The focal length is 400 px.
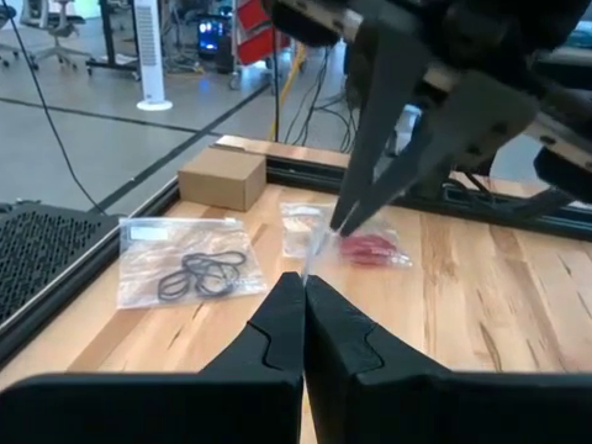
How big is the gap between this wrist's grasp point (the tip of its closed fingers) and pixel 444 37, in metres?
0.119

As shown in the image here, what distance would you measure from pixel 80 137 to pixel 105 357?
113.67 inches

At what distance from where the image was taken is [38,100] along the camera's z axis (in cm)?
340.4

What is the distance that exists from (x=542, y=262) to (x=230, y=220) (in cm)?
42.3

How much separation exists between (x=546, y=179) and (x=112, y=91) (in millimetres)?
4247

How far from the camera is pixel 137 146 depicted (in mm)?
2734

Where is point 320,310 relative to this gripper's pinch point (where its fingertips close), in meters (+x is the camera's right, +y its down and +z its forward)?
(0.003, -0.002, -0.027)

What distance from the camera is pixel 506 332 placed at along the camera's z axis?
0.434m

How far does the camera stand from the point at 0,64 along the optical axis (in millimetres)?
4256

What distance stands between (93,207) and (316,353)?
7.251ft

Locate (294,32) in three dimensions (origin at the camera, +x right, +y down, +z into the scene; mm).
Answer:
(-1, -97, 204)

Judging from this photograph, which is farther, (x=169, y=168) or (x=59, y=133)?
(x=59, y=133)

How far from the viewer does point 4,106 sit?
323.5cm

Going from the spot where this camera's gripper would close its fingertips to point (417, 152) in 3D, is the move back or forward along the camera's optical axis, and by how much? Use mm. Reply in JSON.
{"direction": "forward", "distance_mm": 50}

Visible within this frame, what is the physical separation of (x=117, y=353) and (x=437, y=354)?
30.5 centimetres

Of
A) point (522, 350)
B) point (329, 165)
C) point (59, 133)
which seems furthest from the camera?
point (59, 133)

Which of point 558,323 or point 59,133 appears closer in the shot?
point 558,323

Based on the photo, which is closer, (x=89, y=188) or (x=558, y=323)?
(x=558, y=323)

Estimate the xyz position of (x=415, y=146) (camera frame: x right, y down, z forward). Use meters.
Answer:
(0.046, -0.030, 0.160)

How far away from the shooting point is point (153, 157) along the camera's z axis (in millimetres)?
2596

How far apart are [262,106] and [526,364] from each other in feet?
11.684

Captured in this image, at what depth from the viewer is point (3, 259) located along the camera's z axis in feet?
2.199

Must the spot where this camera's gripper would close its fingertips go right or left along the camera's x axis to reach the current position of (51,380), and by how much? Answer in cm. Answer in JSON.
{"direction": "left", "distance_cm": 2.3}

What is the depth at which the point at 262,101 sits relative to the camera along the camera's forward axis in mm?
3825

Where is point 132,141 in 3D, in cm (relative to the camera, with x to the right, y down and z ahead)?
(-118.6, -58.6, 281.3)

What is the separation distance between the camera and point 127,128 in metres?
2.998

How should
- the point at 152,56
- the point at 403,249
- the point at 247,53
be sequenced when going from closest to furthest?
the point at 403,249, the point at 152,56, the point at 247,53
